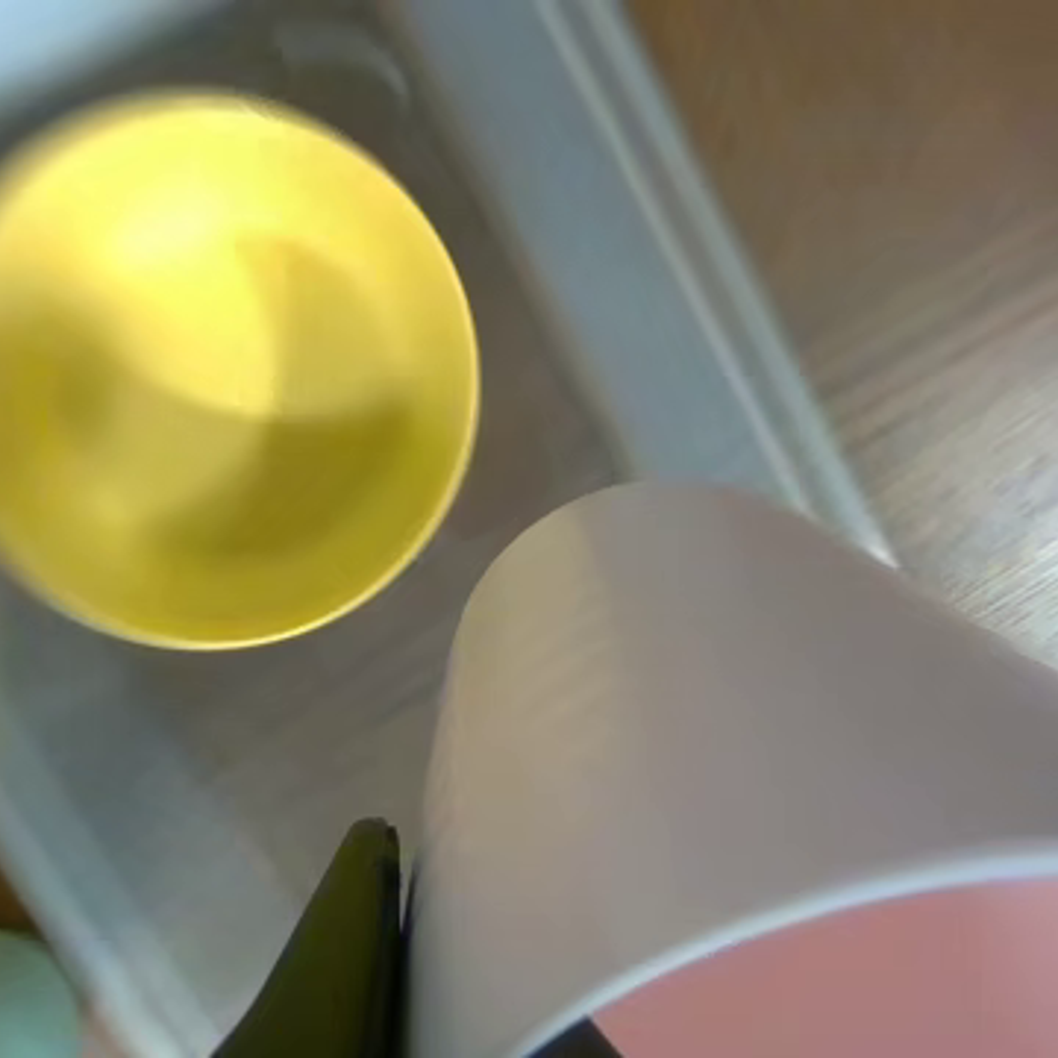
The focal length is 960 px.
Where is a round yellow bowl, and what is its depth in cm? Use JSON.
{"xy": [198, 333], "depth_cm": 25.0}
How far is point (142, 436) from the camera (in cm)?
24.6
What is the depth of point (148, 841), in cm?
29.0
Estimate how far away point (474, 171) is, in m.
0.279
